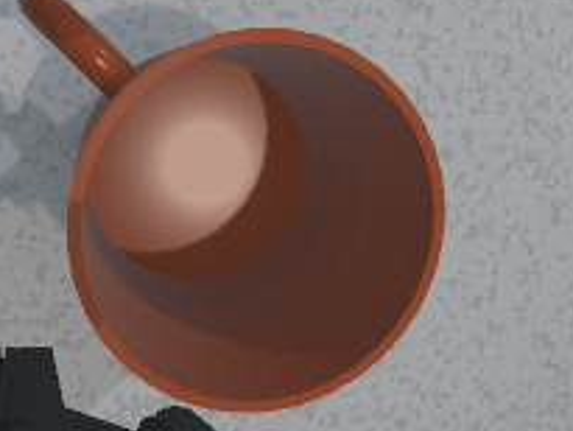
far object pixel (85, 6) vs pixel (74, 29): Pixel (85, 6).
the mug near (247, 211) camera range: 270 millimetres.
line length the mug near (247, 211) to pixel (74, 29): 124 millimetres.
